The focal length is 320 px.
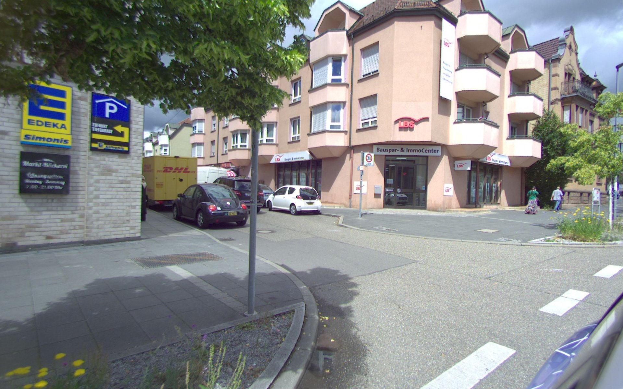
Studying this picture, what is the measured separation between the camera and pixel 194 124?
129 ft

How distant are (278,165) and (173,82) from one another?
24572 mm

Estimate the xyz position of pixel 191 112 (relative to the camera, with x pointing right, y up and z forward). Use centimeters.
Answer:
(-91, 59, 254)

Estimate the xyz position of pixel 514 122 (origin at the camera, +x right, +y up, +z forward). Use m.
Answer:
(14.83, 4.70, 23.03)

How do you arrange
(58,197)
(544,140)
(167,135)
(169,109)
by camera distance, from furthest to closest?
(167,135)
(544,140)
(58,197)
(169,109)

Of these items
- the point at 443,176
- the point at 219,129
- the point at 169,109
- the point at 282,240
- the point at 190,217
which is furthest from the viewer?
the point at 219,129

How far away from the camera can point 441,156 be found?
17546 mm

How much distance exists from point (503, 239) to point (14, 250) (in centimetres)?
1198

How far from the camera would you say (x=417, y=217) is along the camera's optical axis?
14643 millimetres

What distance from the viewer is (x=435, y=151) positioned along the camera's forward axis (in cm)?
1745

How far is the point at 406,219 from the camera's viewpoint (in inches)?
547

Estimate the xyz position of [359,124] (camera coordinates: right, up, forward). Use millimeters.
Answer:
(2998, 3686, 18561)

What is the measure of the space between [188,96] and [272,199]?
15363 mm

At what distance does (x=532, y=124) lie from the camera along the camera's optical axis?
2606cm

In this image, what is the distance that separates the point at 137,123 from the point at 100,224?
2434 mm

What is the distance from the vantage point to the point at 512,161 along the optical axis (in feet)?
70.4

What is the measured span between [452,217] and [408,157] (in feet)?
21.0

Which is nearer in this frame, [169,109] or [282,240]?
[169,109]

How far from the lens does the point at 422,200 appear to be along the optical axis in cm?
2023

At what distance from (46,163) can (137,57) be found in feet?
21.6

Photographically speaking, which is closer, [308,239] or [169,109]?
[169,109]

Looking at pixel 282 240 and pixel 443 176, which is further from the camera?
pixel 443 176

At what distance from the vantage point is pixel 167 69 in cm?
191
